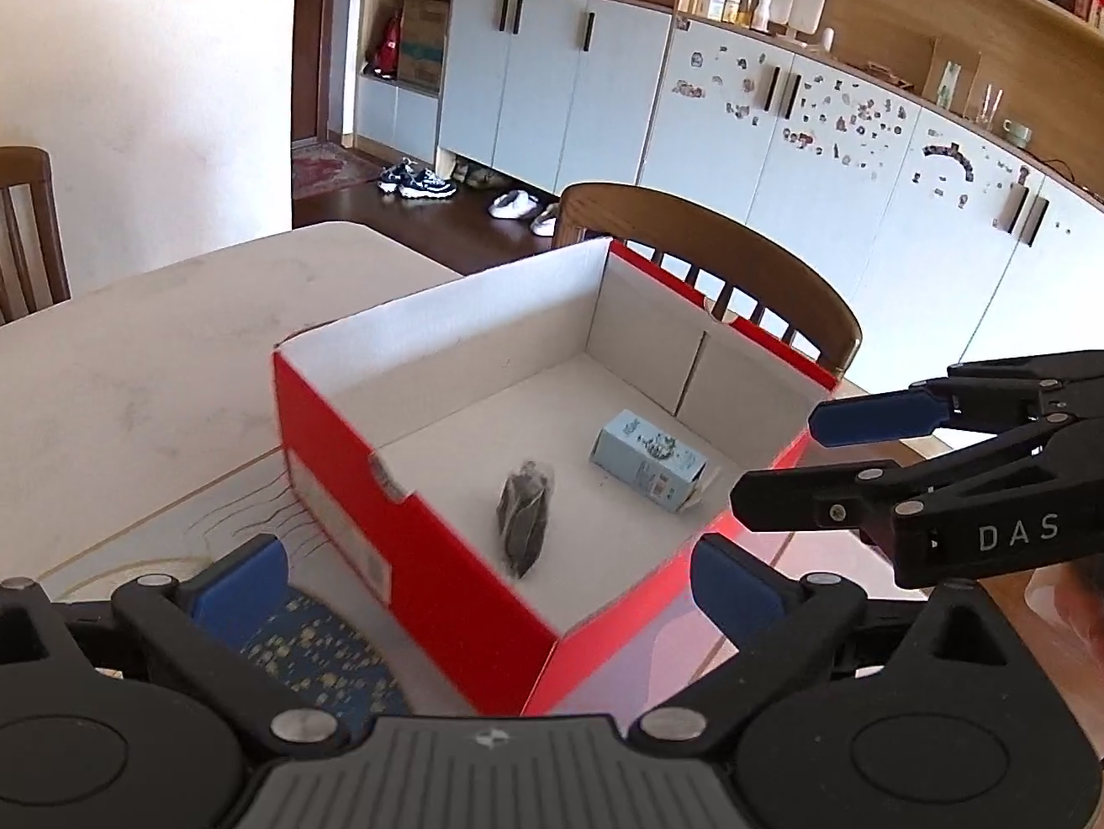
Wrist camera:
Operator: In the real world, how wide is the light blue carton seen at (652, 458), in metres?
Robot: 0.044 m
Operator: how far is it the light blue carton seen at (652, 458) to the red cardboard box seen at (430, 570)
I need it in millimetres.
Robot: 192 mm
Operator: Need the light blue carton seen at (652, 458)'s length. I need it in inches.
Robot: 3.0 in
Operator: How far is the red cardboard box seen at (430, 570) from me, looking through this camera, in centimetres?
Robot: 26.2 cm
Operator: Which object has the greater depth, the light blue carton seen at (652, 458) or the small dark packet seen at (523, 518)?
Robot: The light blue carton
